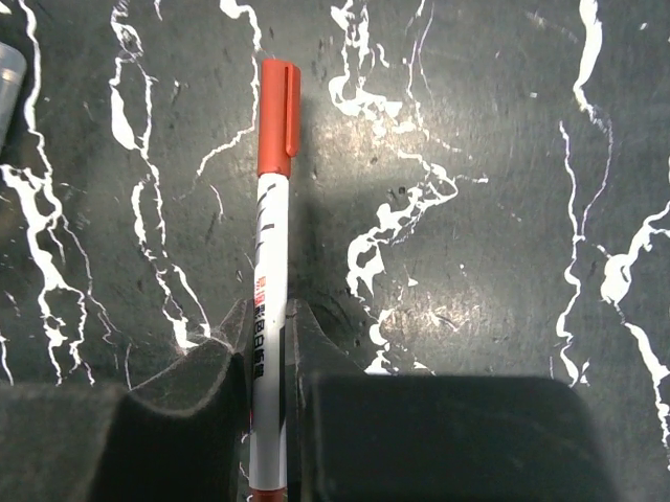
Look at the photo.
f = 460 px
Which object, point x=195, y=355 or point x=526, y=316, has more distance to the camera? point x=526, y=316
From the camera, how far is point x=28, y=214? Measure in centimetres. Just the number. 20.3
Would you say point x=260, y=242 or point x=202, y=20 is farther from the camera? point x=202, y=20
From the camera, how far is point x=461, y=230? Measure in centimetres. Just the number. 20.0
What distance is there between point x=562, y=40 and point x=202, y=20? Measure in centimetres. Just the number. 14.8
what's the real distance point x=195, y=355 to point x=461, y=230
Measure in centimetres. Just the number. 14.1
